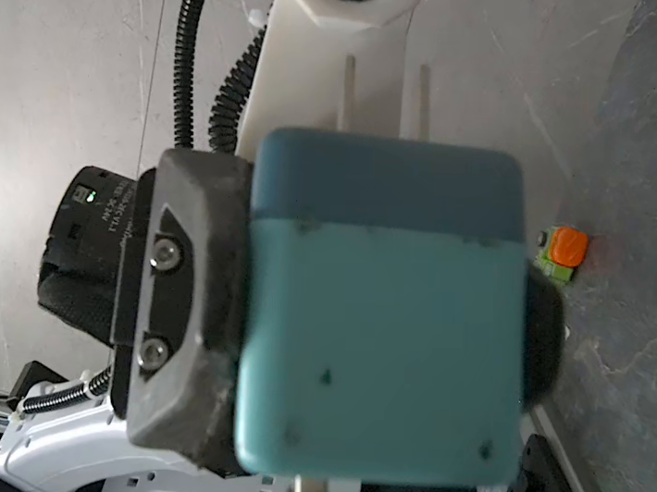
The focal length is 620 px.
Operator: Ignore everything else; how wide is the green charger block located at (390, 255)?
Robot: 3.7 centimetres
